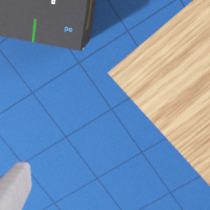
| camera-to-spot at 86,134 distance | 28.5 cm |
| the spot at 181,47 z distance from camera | 25.8 cm |
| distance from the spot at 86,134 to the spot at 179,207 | 9.3 cm |
